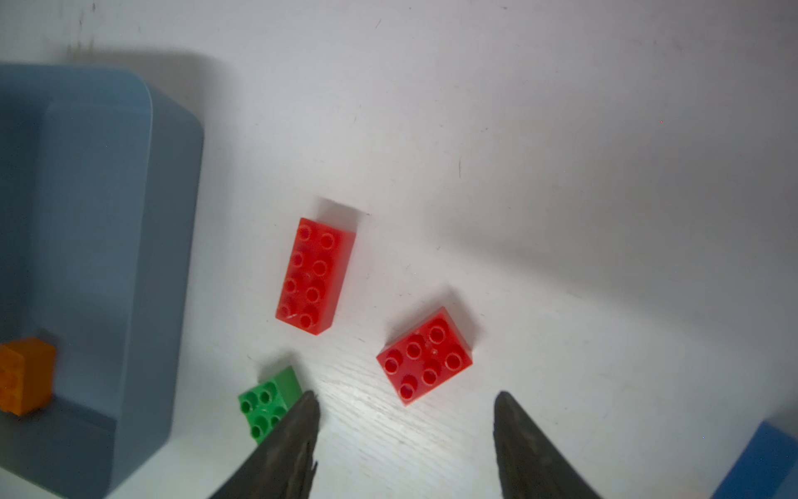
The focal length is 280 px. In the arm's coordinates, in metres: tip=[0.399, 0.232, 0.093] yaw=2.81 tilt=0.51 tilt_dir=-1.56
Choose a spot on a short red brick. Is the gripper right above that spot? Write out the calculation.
Short red brick: pixel (424, 356)
Spot straight below the gripper: (423, 346)
Error right in the image ≈ 0.000 m
Error up in the image ≈ -0.006 m
Image right, in the arm's axes = (cos(yaw), sin(yaw)) = (cos(2.81), sin(2.81)) = (-0.946, 0.326)
Image up, in the arm's axes = (-sin(yaw), cos(yaw)) = (-0.326, -0.946)
Move = error right · image right + error up · image up = 0.000 · (-0.946, 0.326) + (-0.006) · (-0.326, -0.946) = (0.002, 0.006) m
New position = tip + move = (0.399, 0.232) + (0.002, 0.006) = (0.401, 0.238) m
Length of the move = √(0.002² + 0.006²) = 0.006 m
Lined up (within 0.02 m)? 0.006 < 0.02, so yes
